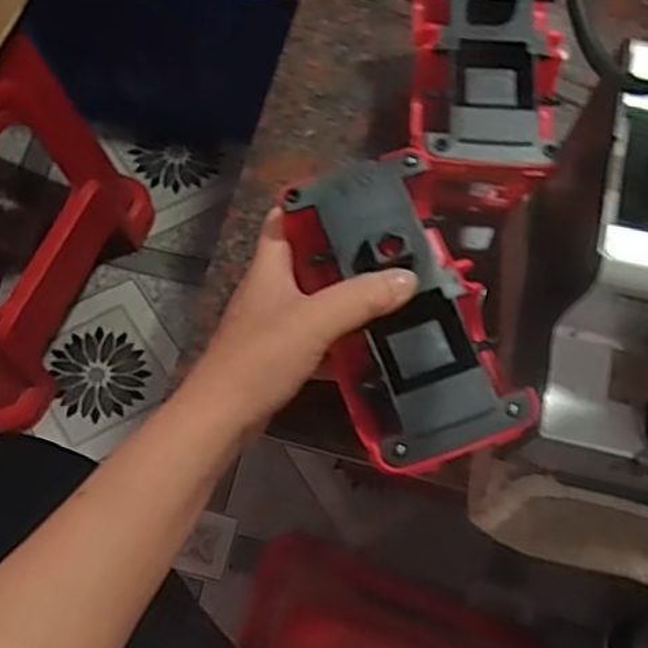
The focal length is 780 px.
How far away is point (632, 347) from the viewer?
1.205ft

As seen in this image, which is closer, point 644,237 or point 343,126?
point 644,237

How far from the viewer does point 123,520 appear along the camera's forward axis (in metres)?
0.33

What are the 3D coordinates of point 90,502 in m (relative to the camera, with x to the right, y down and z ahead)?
(-0.099, 0.075, 0.330)

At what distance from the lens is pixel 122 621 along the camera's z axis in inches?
13.03

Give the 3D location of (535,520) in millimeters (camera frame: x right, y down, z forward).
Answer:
(114, 106, 419)

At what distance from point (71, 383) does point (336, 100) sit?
76.5cm

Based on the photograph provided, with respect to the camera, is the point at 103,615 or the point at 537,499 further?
the point at 537,499

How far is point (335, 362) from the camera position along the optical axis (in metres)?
0.39

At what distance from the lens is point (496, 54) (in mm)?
414

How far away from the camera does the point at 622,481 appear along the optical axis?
430mm

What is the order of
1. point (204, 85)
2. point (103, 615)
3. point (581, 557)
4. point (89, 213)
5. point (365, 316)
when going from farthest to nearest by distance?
1. point (204, 85)
2. point (89, 213)
3. point (581, 557)
4. point (365, 316)
5. point (103, 615)

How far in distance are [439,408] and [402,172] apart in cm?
12.2

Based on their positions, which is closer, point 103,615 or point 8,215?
point 103,615

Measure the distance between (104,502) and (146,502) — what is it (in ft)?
0.06

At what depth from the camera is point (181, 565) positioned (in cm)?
102.2

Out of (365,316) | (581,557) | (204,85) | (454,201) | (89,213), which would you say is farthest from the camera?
(204,85)

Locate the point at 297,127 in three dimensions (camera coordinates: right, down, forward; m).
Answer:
(-0.017, -0.127, 0.502)

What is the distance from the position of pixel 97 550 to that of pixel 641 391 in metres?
0.25

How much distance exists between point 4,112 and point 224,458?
55.1 cm

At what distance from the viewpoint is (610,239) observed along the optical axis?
31.9 centimetres

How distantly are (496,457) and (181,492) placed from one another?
175mm

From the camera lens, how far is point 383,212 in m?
0.38
